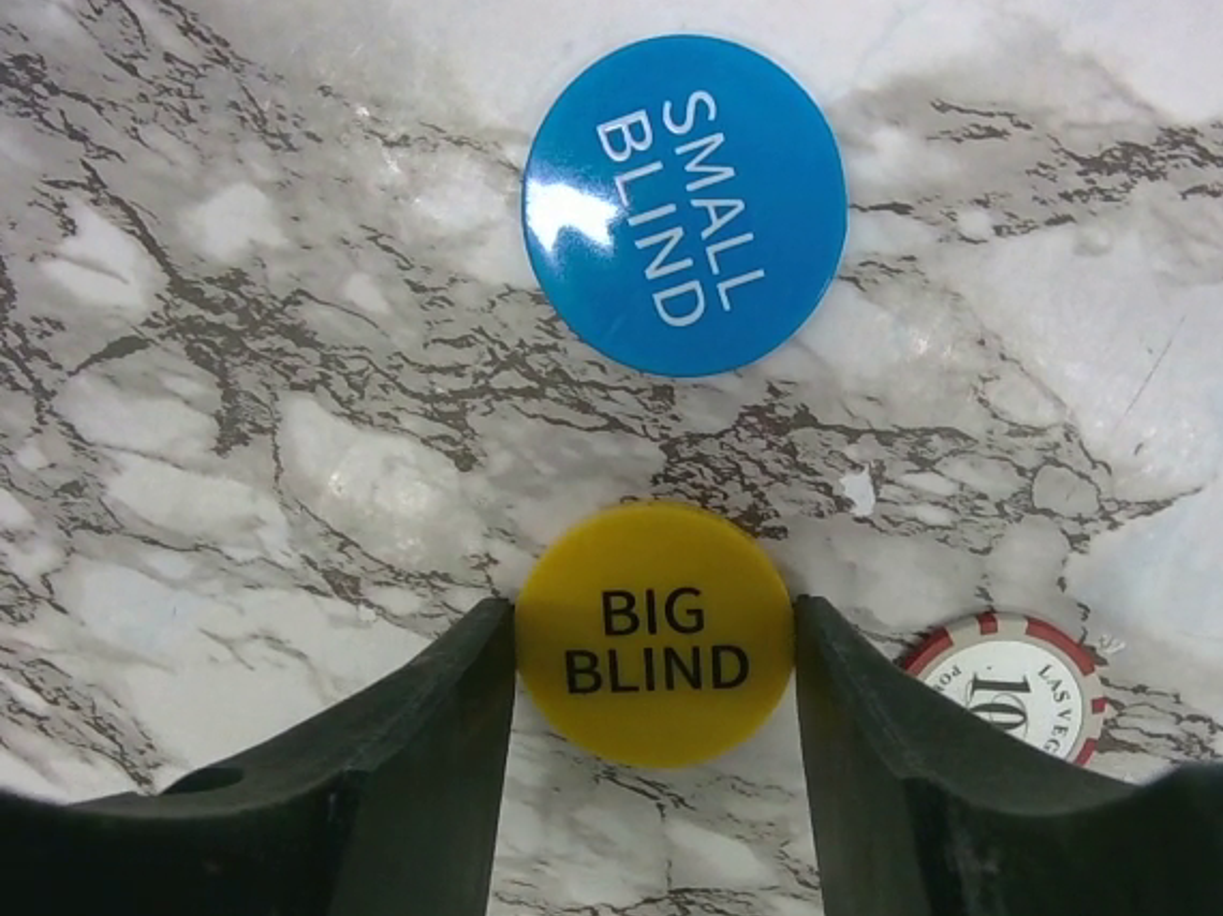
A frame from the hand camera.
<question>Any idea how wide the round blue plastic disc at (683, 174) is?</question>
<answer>4.9 cm</answer>
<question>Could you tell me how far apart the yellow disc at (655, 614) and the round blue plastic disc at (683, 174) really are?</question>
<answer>7.0 cm</answer>
